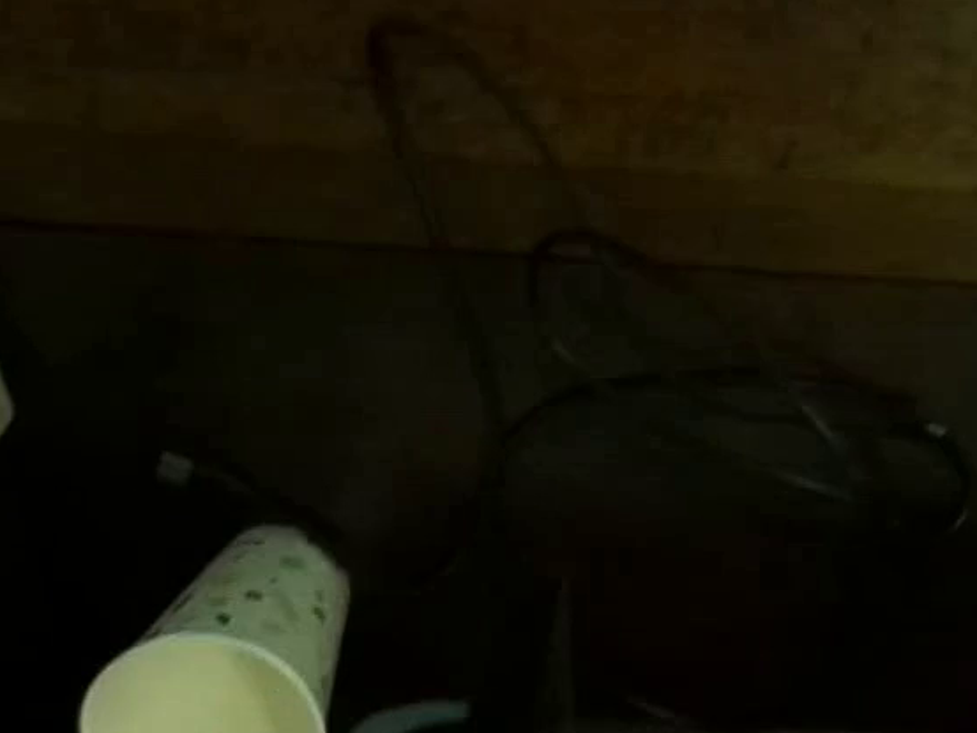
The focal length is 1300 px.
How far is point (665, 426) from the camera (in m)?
0.545
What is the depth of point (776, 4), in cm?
47.7
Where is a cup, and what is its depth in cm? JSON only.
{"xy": [207, 698], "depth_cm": 47.3}
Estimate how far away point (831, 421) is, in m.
0.545
